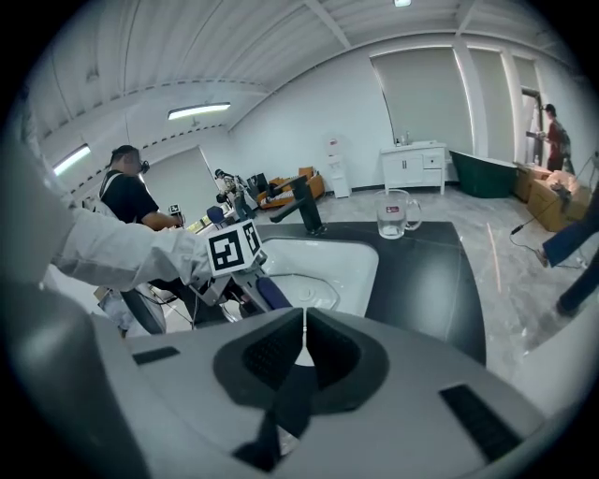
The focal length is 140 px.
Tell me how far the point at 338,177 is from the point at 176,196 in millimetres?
3845

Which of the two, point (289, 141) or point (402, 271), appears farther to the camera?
point (289, 141)

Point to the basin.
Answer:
[328,267]

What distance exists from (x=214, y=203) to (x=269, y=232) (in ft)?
12.648

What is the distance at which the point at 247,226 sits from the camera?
21.5 centimetres

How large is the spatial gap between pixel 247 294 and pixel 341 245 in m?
0.268

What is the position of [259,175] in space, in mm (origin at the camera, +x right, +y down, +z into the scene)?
(-1296, -1817, 3717)

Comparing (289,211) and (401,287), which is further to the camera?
(289,211)

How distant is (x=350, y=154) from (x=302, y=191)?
274.7 centimetres

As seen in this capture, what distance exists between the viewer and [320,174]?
3.041 meters

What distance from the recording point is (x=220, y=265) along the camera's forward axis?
18.6 cm

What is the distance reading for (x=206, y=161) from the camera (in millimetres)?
3071

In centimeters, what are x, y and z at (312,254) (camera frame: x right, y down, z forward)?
(2.2, 5.0, 44.4)

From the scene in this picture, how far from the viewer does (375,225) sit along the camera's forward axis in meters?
0.376

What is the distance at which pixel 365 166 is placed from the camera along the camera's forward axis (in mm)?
2470

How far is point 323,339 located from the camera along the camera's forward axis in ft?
0.259

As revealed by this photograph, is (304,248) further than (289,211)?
Yes

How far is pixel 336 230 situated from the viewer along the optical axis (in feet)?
1.393
